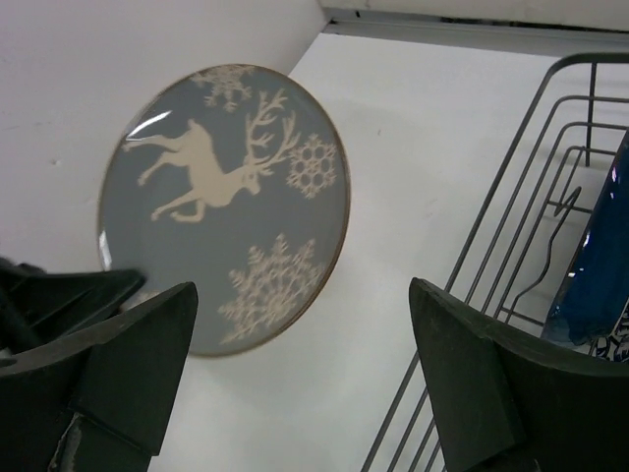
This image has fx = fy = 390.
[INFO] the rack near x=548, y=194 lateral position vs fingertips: 224 millimeters to the right
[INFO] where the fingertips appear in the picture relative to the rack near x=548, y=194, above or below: below
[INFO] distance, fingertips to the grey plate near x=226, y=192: 129 millimeters
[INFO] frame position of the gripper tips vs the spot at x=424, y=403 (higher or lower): higher
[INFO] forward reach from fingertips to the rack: 182 millimeters
